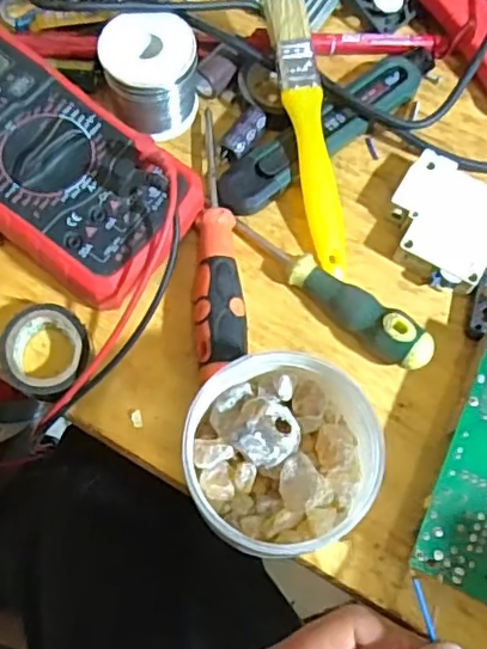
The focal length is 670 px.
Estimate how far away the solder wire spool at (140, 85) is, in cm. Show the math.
Edge pixels: (155, 12), (156, 141)
Real size across the line of sight ~ 7.5 cm
Size in pixels = sqrt((156 - 155)**2 + (141 - 12)**2) = 129 px
Depth = focal length * real size / size in pixels = 670 * 7.5 / 129 = 39.0 cm
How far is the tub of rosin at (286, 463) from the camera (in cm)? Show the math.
Edge pixels: (282, 352), (282, 559)
Real size across the line of sight ~ 9.2 cm
Size in pixels = 559 - 352 = 207 px
Depth = focal length * real size / size in pixels = 670 * 9.2 / 207 = 29.8 cm
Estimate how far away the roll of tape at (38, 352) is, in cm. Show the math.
Edge pixels: (45, 304), (45, 401)
Real size across the line of sight ~ 5.0 cm
Size in pixels = 401 - 304 = 97 px
Depth = focal length * real size / size in pixels = 670 * 5.0 / 97 = 34.5 cm
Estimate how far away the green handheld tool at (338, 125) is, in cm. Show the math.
Edge pixels: (222, 204), (419, 59)
Real size across the line of sight ~ 14.5 cm
Size in pixels = sqrt((419 - 222)**2 + (204 - 59)**2) = 245 px
Depth = focal length * real size / size in pixels = 670 * 14.5 / 245 = 39.7 cm
